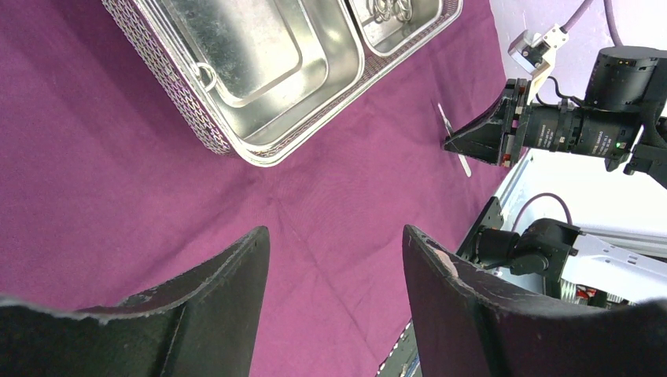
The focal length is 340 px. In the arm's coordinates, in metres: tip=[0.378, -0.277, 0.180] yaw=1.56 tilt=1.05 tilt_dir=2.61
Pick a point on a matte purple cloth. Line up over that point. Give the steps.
Matte purple cloth: at (126, 204)
Spot straight below the gripper: (201, 207)
Gap right in the picture ≈ -0.053 m
Gap up in the picture ≈ 0.005 m
Picture right, in the arm's axes = (cos(yaw), sin(yaw)) = (cos(1.56), sin(1.56)) = (0.011, 1.000)
Picture up, in the arm's axes = (-sin(yaw), cos(yaw)) = (-1.000, 0.011)
Move = gap right × picture right + gap up × picture up = -0.053 × (0.011, 1.000) + 0.005 × (-1.000, 0.011) = (-0.006, -0.053) m
New position = tip + move = (0.378, -0.277) + (-0.006, -0.053) = (0.372, -0.330) m
Length of the move = √((-0.006)² + (-0.053)²) = 0.053 m
Lined up before moving (within 0.02 m)? 0.053 ≥ 0.02, so no
